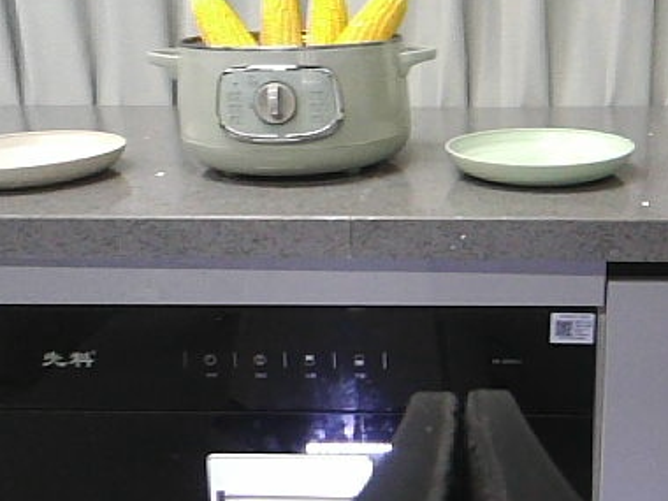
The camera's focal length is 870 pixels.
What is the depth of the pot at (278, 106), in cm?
89.6
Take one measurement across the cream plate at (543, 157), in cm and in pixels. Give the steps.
Real size ≈ 17.1 cm
Edges: (452, 157), (626, 157)
Apparent size = 626 − 452 = 174 px
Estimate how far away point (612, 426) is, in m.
0.83
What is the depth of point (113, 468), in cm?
87.2
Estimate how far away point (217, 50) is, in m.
0.84
